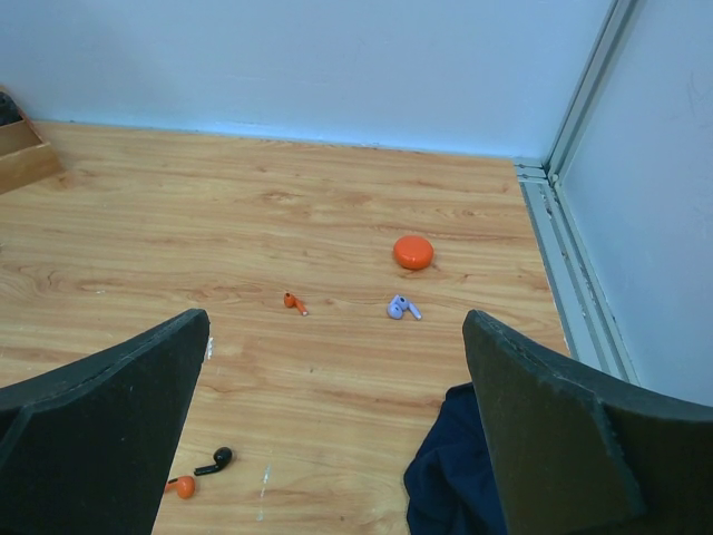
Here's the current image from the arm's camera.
Estimate the camera's range to the point at (x=178, y=161). No need to be exact.

67 cm

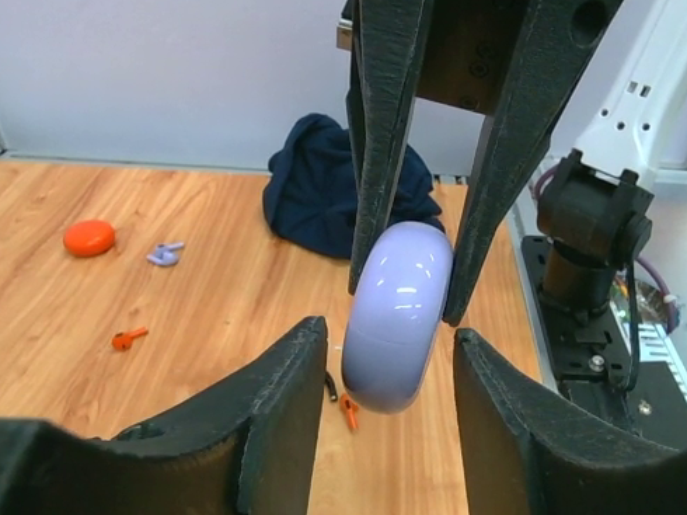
Estimate the camera's range to the point at (x=461, y=10). No need to be exact.

15 cm

